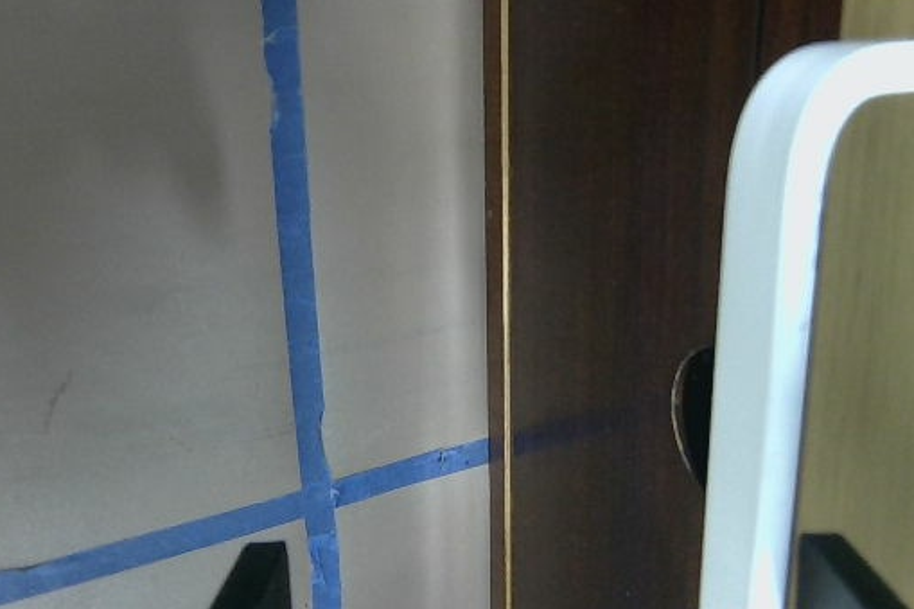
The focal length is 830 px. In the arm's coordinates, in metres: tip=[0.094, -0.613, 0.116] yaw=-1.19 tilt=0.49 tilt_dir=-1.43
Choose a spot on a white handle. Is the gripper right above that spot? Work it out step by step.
White handle: at (801, 101)
Spot straight below the gripper: (338, 364)
Error right in the picture ≈ 0.020 m
Error up in the picture ≈ 0.086 m
Picture right, in the arm's axes = (cos(yaw), sin(yaw)) = (cos(-1.19), sin(-1.19)) = (0.372, -0.928)
Picture up, in the arm's axes = (-sin(yaw), cos(yaw)) = (0.928, 0.372)
Move = error right · picture right + error up · picture up = 0.020 · (0.372, -0.928) + 0.086 · (0.928, 0.372) = (0.087, 0.013) m
New position = tip + move = (0.094, -0.613) + (0.087, 0.013) = (0.181, -0.600) m
Length of the move = √(0.087² + 0.013²) = 0.088 m
Lined up (within 0.02 m)? 0.088 ≥ 0.02, so no
